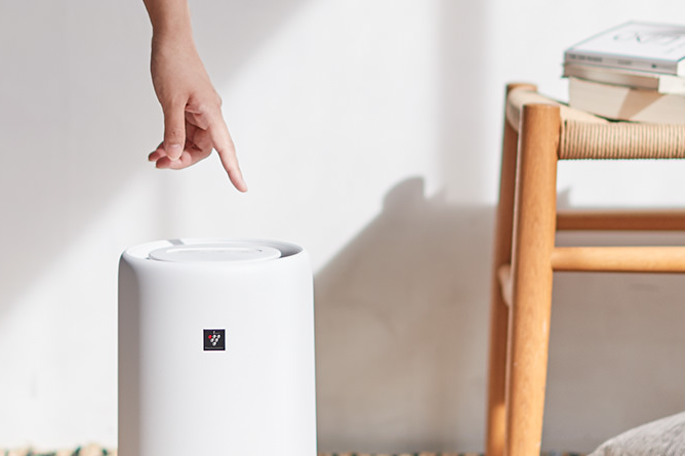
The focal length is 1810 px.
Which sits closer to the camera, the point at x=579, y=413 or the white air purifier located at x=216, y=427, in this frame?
The white air purifier located at x=216, y=427.
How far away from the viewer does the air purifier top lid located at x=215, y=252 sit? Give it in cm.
Approx. 175.4 cm.
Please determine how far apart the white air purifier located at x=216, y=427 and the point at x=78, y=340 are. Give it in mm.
Approx. 594 mm.
